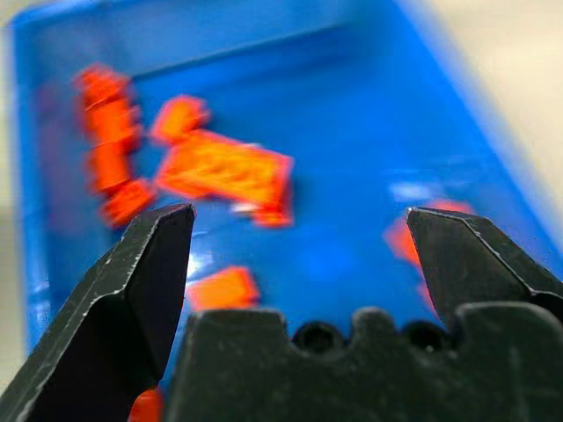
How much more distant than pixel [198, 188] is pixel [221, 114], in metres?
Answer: 0.033 metres
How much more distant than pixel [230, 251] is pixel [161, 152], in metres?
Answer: 0.031 metres
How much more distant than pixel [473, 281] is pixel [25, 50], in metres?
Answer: 0.133 metres
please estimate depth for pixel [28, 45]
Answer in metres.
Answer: 0.206 metres
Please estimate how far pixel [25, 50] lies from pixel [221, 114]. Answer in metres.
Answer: 0.121 metres
